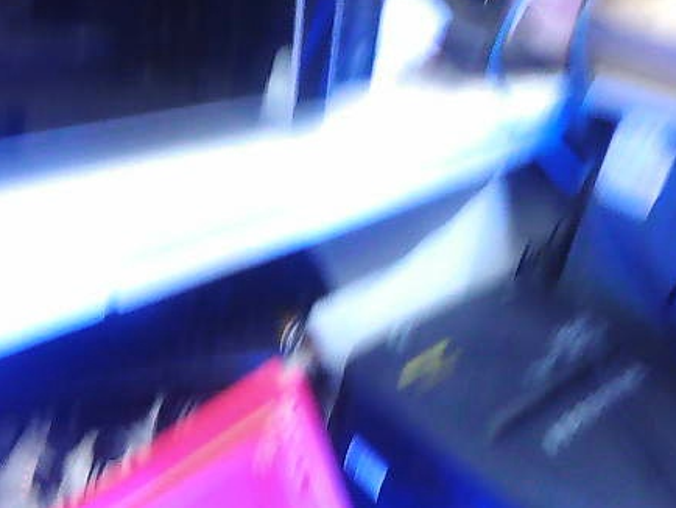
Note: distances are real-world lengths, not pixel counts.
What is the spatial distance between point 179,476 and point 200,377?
0.890 feet

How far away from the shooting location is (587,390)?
2.333 feet

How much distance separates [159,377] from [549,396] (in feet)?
1.375

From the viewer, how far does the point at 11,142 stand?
0.454m

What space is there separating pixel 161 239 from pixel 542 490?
377 millimetres

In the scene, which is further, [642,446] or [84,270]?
[642,446]

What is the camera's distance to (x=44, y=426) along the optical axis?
30.76 inches

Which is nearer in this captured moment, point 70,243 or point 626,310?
point 70,243

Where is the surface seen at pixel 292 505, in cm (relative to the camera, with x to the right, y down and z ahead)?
(-4.0, 21.7, 60.2)

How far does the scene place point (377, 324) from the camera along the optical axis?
2.589 ft

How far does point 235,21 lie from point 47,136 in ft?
0.544

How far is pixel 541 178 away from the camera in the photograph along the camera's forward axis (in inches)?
34.59

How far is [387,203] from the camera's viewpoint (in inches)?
26.83

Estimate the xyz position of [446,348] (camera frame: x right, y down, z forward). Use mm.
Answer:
(114, 99, 741)

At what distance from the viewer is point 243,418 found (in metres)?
0.571

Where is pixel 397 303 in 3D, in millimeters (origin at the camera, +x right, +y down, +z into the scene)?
(68, 56, 802)

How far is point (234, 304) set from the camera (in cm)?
88.8

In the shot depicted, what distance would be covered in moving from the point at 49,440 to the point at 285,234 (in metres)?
0.385

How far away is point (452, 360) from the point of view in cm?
72.4

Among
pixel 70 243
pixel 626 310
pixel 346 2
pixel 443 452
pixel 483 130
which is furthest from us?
pixel 626 310

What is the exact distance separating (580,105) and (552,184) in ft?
0.341

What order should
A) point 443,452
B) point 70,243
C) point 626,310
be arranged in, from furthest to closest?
point 626,310, point 443,452, point 70,243
